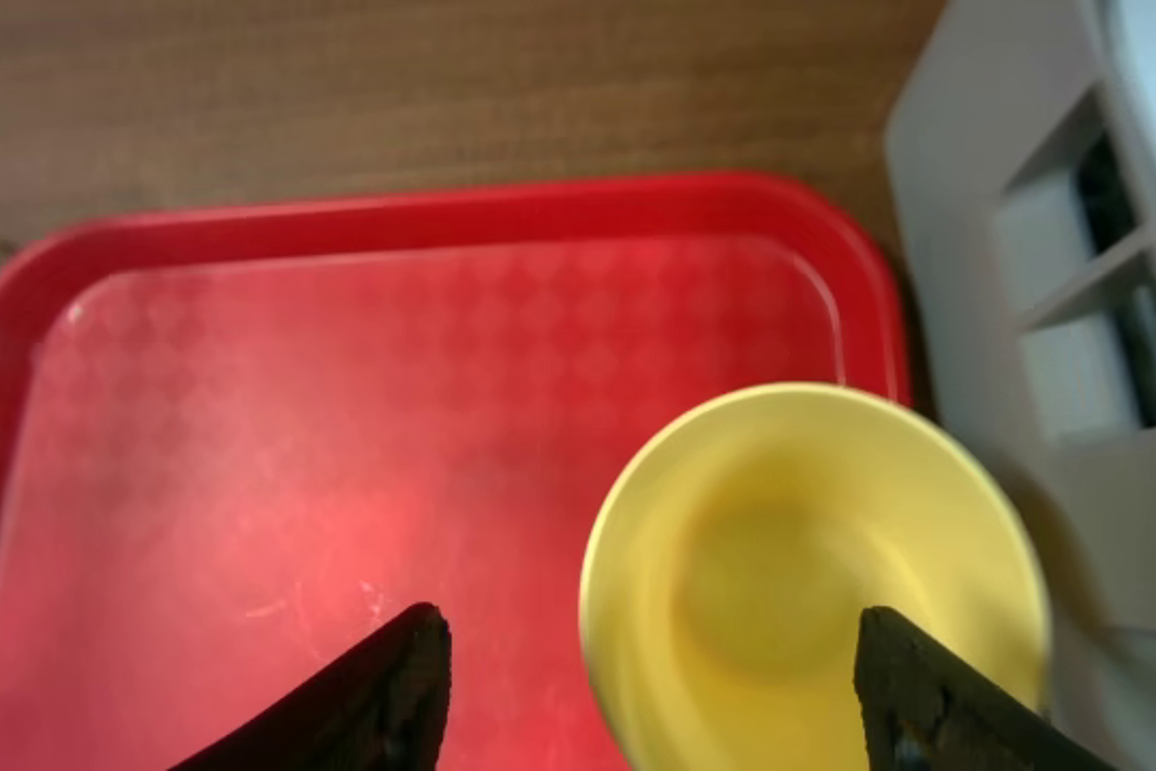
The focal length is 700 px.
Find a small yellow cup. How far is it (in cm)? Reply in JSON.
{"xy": [812, 577], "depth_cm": 18.7}
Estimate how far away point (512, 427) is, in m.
0.213
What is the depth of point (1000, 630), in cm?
11.7
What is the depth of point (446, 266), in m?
0.228
